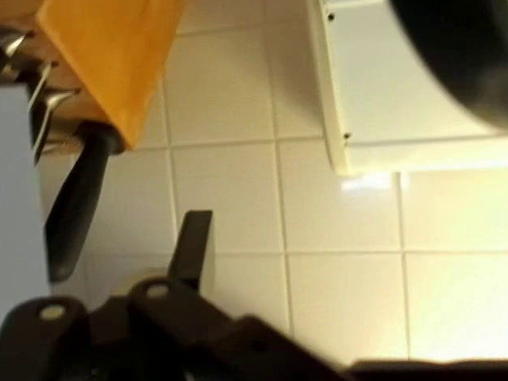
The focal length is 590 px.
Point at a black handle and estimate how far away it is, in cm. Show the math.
Location: (71, 214)
Endpoints: (58, 195), (95, 208)
Size in pixels = sqrt((95 - 58)**2 + (208 - 195)**2) = 39 px
Physical size ~ 2.3 cm
Distance = focal length * physical size / size in pixels = 590 * 2.3 / 39 = 34.8 cm
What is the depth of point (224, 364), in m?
0.087
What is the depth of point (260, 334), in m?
0.094
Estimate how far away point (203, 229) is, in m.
0.142
